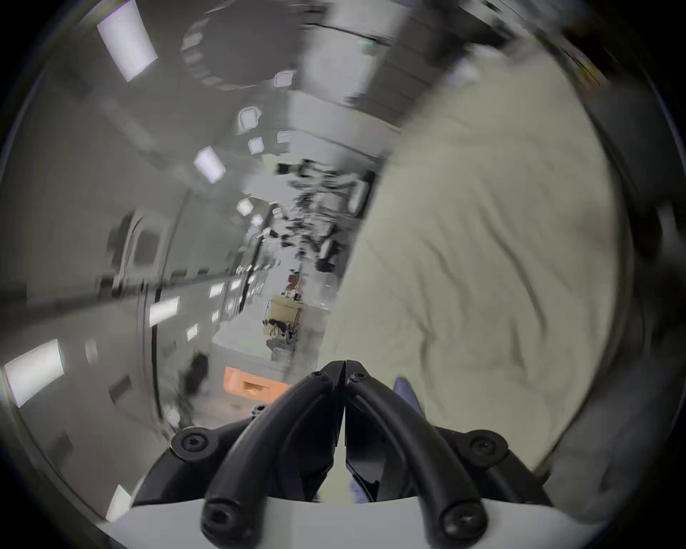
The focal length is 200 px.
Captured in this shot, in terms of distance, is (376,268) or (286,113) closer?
(376,268)

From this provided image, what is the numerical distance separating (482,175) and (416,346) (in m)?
0.359

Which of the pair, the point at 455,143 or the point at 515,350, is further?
the point at 455,143

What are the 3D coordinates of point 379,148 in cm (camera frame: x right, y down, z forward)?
(63.4, -219.3, 303.2)

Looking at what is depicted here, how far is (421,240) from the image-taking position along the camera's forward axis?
1.504 ft

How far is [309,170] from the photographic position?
2.434m

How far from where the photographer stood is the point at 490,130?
0.278 metres

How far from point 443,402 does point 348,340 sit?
514mm

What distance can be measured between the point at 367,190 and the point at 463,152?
2382 millimetres

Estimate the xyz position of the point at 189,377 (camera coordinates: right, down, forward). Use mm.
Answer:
(-4878, 3248, 4723)

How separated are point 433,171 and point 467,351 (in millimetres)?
464

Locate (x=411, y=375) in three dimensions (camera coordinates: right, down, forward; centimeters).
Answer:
(13.2, 19.2, 34.6)

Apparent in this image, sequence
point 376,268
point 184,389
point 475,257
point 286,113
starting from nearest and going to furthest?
1. point 475,257
2. point 376,268
3. point 286,113
4. point 184,389

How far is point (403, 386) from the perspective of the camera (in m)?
0.356

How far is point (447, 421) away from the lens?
22.7 centimetres

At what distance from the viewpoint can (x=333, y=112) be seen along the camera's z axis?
7.740ft

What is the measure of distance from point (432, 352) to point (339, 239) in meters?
3.876

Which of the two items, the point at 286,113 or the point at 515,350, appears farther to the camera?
the point at 286,113

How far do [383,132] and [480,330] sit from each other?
3269mm

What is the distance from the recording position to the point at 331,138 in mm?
3083

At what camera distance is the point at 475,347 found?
0.237 metres

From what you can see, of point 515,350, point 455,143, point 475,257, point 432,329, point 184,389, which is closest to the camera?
point 515,350

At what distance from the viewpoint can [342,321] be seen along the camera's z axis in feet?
2.851
